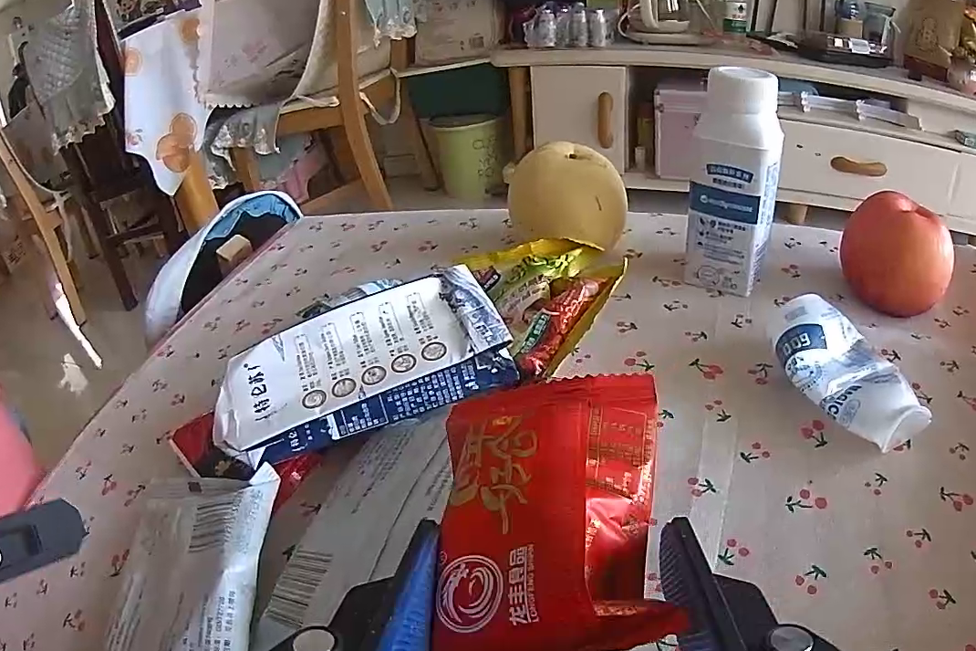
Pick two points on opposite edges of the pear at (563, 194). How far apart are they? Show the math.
Actual span: about 7.8 cm
Endpoints: (507, 187), (627, 202)
Span in pixels = sqrt((627 - 507)^2 + (202 - 187)^2) = 121 px
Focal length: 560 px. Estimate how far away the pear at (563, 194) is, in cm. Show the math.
Distance = focal length * actual span / span in pixels = 560 * 7.8 / 121 = 36.1 cm
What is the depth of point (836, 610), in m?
0.179
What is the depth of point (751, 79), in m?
0.252
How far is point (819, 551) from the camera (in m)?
0.199
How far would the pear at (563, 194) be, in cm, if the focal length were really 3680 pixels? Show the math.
Distance = focal length * actual span / span in pixels = 3680 * 7.8 / 121 = 237.2 cm
